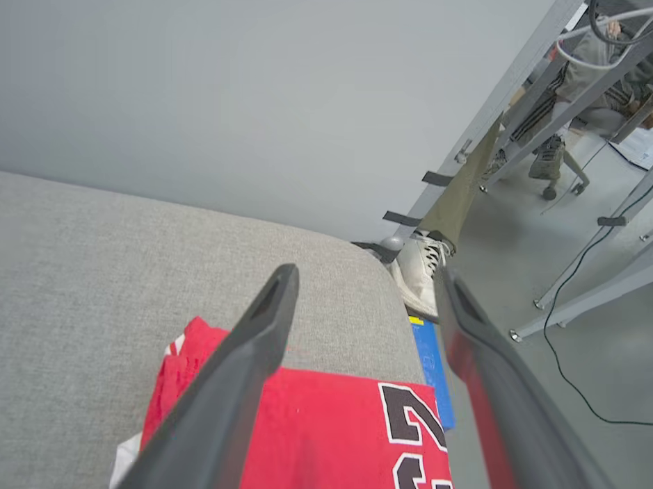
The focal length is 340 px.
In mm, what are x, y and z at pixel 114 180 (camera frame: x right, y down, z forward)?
(-298, -91, 498)

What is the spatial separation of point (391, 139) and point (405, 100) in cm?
5.8

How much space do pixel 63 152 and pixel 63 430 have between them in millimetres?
409

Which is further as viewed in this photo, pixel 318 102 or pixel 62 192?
pixel 318 102

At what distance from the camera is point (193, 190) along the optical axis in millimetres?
515

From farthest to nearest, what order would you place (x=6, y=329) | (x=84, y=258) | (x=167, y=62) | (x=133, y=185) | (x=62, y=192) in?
(x=133, y=185) > (x=167, y=62) > (x=62, y=192) > (x=84, y=258) > (x=6, y=329)

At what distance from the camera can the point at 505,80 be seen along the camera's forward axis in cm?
40.1

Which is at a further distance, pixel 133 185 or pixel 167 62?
pixel 133 185

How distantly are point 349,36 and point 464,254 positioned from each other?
1.130 meters

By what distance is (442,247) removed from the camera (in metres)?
0.845

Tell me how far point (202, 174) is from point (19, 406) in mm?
359

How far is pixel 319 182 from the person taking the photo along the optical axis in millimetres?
514

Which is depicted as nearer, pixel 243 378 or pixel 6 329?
pixel 243 378

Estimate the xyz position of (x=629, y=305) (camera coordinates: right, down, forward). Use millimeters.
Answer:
(1405, 284, 1455)

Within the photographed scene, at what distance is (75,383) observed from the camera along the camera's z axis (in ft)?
0.681

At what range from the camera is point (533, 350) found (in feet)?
3.613

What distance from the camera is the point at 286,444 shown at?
0.218 meters

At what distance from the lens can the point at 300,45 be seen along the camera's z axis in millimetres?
374

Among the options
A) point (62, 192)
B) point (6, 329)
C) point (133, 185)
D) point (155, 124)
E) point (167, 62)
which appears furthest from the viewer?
point (133, 185)

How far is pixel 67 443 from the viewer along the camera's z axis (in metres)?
0.188

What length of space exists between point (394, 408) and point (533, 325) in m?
1.089

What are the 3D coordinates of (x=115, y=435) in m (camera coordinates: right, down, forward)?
(-0.119, 0.108, 0.198)

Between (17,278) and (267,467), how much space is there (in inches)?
8.11
